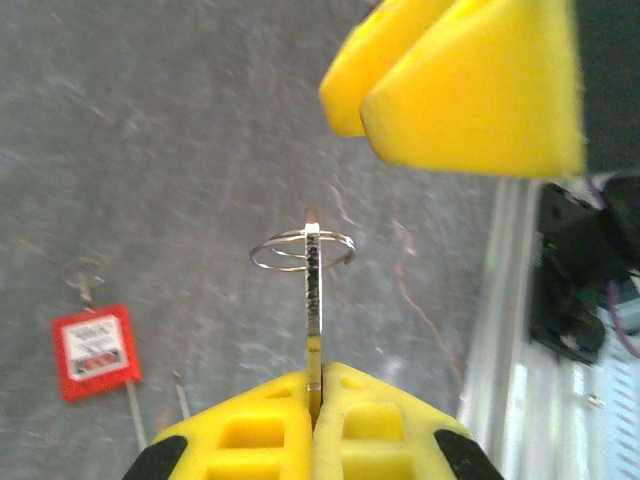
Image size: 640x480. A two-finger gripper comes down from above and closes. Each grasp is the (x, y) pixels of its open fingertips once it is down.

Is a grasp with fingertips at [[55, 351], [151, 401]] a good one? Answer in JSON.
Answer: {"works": false, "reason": "finger_hits_object"}

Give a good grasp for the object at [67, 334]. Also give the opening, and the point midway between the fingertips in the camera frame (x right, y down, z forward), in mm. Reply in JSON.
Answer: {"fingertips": [[40, 372], [153, 339]], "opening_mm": 61, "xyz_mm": [-128, 68, 232]}

